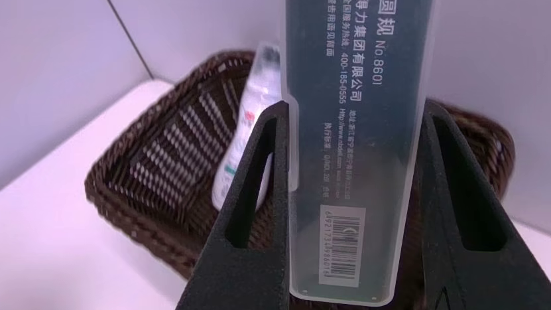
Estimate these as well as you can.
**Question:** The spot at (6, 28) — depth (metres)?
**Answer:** Approx. 0.505 m

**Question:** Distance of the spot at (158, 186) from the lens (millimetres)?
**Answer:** Approx. 410 mm

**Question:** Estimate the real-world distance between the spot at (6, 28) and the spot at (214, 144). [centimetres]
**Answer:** Approx. 28.3 cm

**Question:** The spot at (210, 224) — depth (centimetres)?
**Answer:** Approx. 41.5 cm

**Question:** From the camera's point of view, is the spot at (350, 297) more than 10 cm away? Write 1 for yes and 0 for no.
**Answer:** 1

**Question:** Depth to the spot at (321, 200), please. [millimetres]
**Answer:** Approx. 117 mm

